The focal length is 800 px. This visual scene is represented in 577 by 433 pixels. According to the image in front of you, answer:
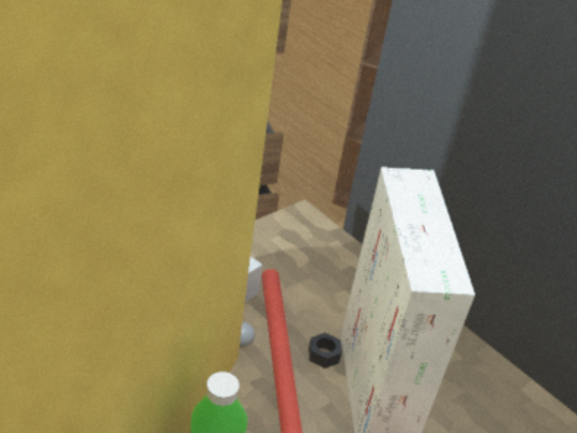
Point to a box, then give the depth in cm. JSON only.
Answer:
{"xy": [402, 315], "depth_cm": 76.7}

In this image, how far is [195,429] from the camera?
764mm

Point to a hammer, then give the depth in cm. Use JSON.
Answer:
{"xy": [287, 397], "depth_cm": 93.2}

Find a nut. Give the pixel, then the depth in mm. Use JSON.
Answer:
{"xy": [326, 344], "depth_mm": 1029}

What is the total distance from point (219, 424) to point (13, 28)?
0.489 m

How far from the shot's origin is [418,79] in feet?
3.901

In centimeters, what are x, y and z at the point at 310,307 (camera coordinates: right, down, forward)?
(2.9, 12.5, 109.2)

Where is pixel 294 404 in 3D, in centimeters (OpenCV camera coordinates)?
(0.7, 21.9, 92.6)

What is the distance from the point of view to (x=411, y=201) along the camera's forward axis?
0.851 m

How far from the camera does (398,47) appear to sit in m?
1.199

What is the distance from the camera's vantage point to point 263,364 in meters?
1.000

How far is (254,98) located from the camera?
0.730 meters

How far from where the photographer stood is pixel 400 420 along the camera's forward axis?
0.860 m

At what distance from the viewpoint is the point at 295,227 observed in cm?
122.6
